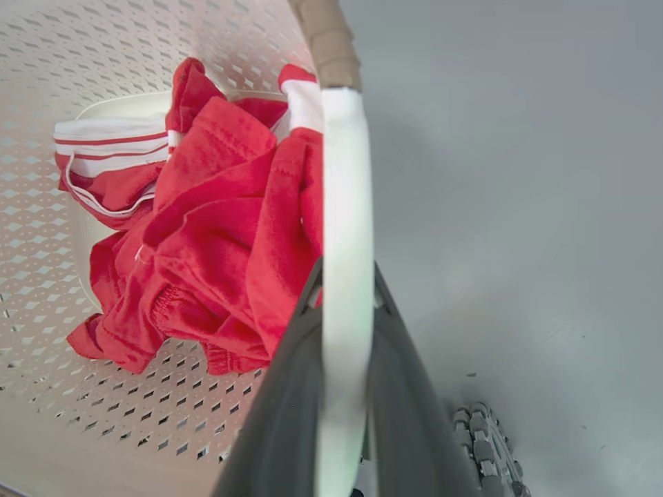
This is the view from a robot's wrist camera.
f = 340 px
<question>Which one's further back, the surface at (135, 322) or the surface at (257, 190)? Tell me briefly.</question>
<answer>That would be the surface at (135, 322).</answer>
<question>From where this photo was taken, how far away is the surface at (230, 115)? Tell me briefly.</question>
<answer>18.8 centimeters or so.</answer>
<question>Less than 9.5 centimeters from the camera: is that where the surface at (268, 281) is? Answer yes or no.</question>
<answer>no</answer>
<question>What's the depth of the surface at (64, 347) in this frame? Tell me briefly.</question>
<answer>That's 24.3 centimeters.</answer>
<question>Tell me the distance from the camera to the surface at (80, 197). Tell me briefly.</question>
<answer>The depth is 26.5 centimeters.</answer>
